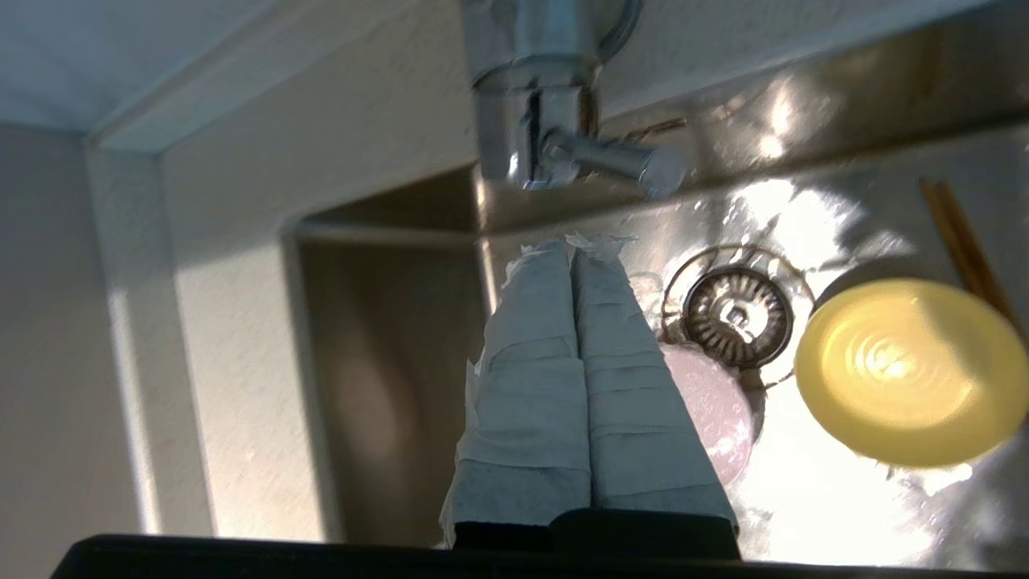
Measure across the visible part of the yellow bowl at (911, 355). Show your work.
Actual span ≈ 12.6 cm
Edge pixels: (907, 467), (915, 279)
Span in the image = √((915 − 907)² + (467 − 279)²) = 188 px
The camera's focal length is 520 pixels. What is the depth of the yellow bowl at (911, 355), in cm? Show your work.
Depth = focal length × actual span ÷ span in the image = 520 × 12.6 ÷ 188 = 34.9 cm
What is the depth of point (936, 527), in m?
0.349
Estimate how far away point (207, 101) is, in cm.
36.5
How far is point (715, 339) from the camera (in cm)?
42.6
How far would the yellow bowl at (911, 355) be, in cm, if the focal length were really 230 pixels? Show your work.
Depth = focal length × actual span ÷ span in the image = 230 × 12.6 ÷ 188 = 15.4 cm
